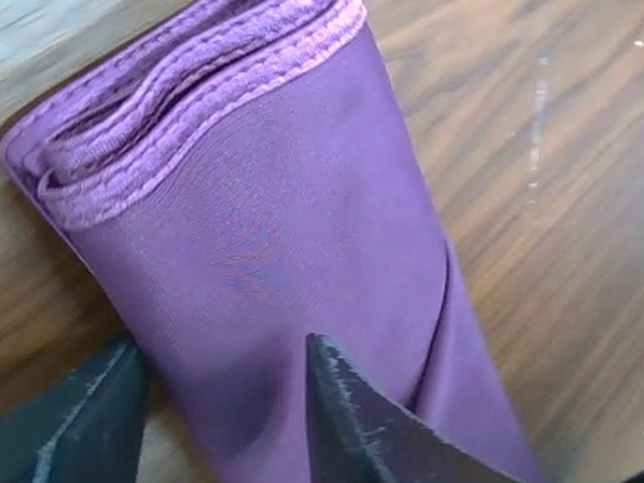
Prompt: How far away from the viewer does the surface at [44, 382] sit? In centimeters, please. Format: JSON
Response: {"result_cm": 13.9}

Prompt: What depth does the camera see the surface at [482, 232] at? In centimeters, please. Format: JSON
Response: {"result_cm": 21.4}

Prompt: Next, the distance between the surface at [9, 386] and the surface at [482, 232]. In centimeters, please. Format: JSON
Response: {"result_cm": 13.9}

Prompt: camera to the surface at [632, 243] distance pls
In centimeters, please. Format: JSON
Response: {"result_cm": 26.9}

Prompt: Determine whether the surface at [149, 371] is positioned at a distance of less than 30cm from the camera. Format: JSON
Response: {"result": true}

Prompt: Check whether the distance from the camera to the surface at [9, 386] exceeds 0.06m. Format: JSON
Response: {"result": true}

